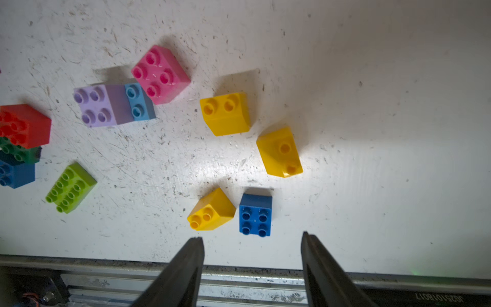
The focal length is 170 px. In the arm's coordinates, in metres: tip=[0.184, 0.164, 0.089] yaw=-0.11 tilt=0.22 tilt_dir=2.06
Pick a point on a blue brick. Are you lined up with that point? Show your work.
Blue brick: pixel (254, 208)
Where the gripper would land: (260, 179)
Offset right in the image ≈ -0.004 m
Offset up in the image ≈ -0.021 m
Image right, in the arm's axes = (cos(yaw), sin(yaw)) = (cos(-0.11), sin(-0.11)) = (0.994, -0.110)
Image up, in the arm's axes = (-sin(yaw), cos(yaw)) = (0.110, 0.994)
Move = offset right × image right + offset up × image up = -0.004 × (0.994, -0.110) + (-0.021) × (0.110, 0.994) = (-0.006, -0.020) m
Target = tip + move = (0.184, 0.164) + (-0.006, -0.020) = (0.178, 0.144) m
Distance to move = √((-0.006)² + (-0.020)²) = 0.021 m
Lined up (within 0.02 m)? 0.021 ≥ 0.02, so no
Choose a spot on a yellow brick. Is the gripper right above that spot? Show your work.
Yellow brick: pixel (224, 110)
Where the gripper would land: (260, 179)
Offset right in the image ≈ -0.026 m
Offset up in the image ≈ 0.066 m
Image right, in the arm's axes = (cos(yaw), sin(yaw)) = (cos(-0.11), sin(-0.11)) = (0.994, -0.110)
Image up, in the arm's axes = (-sin(yaw), cos(yaw)) = (0.110, 0.994)
Move = offset right × image right + offset up × image up = -0.026 × (0.994, -0.110) + 0.066 × (0.110, 0.994) = (-0.019, 0.068) m
Target = tip + move = (0.184, 0.164) + (-0.019, 0.068) = (0.165, 0.232) m
Distance to move = √((-0.019)² + 0.068²) = 0.071 m
Lined up (within 0.02 m)? 0.071 ≥ 0.02, so no
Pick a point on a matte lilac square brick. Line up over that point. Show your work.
Matte lilac square brick: pixel (103, 101)
Where the gripper would land: (260, 179)
Offset right in the image ≈ -0.132 m
Offset up in the image ≈ 0.071 m
Image right, in the arm's axes = (cos(yaw), sin(yaw)) = (cos(-0.11), sin(-0.11)) = (0.994, -0.110)
Image up, in the arm's axes = (-sin(yaw), cos(yaw)) = (0.110, 0.994)
Move = offset right × image right + offset up × image up = -0.132 × (0.994, -0.110) + 0.071 × (0.110, 0.994) = (-0.123, 0.085) m
Target = tip + move = (0.184, 0.164) + (-0.123, 0.085) = (0.061, 0.249) m
Distance to move = √((-0.123)² + 0.085²) = 0.150 m
Already lined up (within 0.02 m)? 0.150 ≥ 0.02, so no
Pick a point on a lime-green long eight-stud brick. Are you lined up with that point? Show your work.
Lime-green long eight-stud brick: pixel (74, 184)
Where the gripper would land: (260, 179)
Offset right in the image ≈ -0.211 m
Offset up in the image ≈ -0.016 m
Image right, in the arm's axes = (cos(yaw), sin(yaw)) = (cos(-0.11), sin(-0.11)) = (0.994, -0.110)
Image up, in the arm's axes = (-sin(yaw), cos(yaw)) = (0.110, 0.994)
Move = offset right × image right + offset up × image up = -0.211 × (0.994, -0.110) + (-0.016) × (0.110, 0.994) = (-0.211, 0.007) m
Target = tip + move = (0.184, 0.164) + (-0.211, 0.007) = (-0.027, 0.171) m
Distance to move = √((-0.211)² + 0.007²) = 0.211 m
Lined up (within 0.02 m)? 0.211 ≥ 0.02, so no
